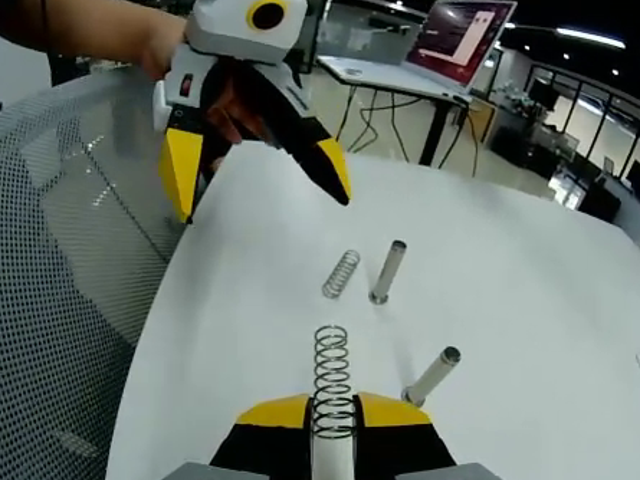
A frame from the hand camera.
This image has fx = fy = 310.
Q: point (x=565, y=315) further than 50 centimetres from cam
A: no
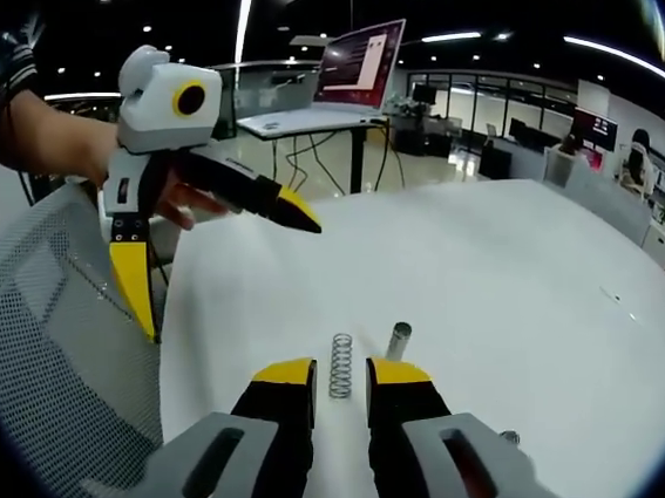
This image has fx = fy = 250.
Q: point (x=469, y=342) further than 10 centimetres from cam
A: yes
